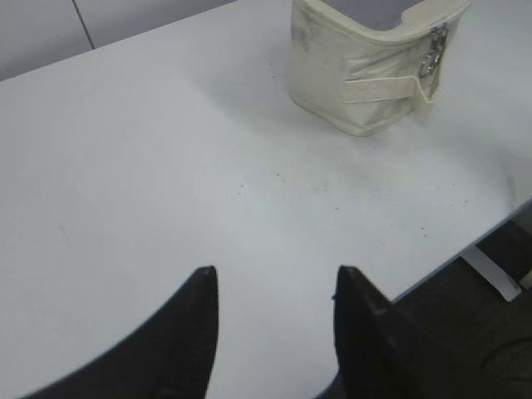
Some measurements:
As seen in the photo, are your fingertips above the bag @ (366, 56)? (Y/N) N.
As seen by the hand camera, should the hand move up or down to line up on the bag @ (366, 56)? Needs to go up.
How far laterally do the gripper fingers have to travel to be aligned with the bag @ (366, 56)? Close to 91 mm to the right.
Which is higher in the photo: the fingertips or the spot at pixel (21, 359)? The fingertips are higher in the photo.
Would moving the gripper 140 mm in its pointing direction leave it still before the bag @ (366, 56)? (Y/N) Y
